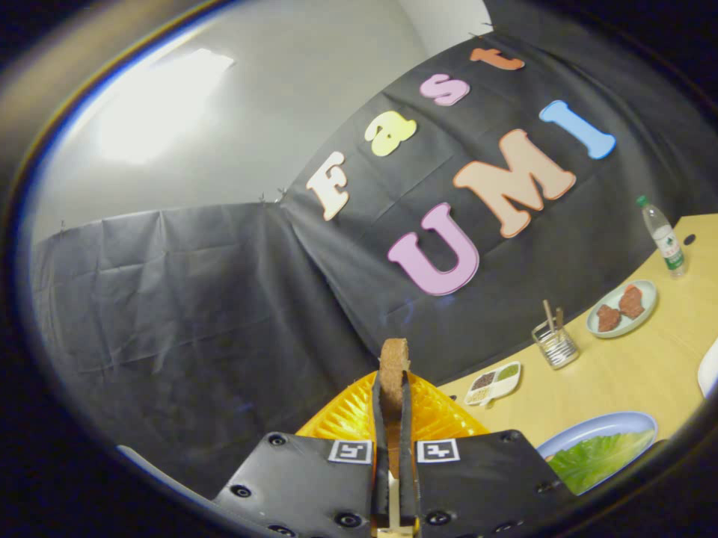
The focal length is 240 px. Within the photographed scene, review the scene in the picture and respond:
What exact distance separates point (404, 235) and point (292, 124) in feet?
3.99

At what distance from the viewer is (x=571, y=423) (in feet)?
0.65

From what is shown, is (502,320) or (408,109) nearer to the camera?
(502,320)

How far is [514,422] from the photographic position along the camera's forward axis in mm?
324

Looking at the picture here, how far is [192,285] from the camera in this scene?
0.77 metres

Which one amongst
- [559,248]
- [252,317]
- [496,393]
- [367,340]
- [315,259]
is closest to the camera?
[496,393]

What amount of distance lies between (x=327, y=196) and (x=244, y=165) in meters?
0.77

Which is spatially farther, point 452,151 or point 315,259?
point 315,259

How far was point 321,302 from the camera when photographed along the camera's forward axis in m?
1.09

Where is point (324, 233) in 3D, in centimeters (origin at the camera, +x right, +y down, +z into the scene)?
(-17.7, -20.8, 123.7)

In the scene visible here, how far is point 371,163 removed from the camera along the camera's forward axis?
41.04 inches

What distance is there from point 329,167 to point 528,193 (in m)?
0.98

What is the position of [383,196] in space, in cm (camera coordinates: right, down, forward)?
(9.7, -36.1, 101.3)

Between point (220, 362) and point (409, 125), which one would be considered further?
point (409, 125)

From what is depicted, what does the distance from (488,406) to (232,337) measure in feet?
2.67

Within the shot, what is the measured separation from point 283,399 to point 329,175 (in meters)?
1.18

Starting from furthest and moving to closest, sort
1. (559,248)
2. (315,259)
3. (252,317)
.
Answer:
(315,259)
(252,317)
(559,248)

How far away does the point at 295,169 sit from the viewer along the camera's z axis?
1.52 meters

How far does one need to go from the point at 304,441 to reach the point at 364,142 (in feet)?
4.14

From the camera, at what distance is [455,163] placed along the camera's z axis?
0.80 meters

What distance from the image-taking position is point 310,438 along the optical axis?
0.218 feet

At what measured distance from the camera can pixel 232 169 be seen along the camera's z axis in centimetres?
140.9

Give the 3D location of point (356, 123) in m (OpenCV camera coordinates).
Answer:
(-0.048, -0.878, 1.082)
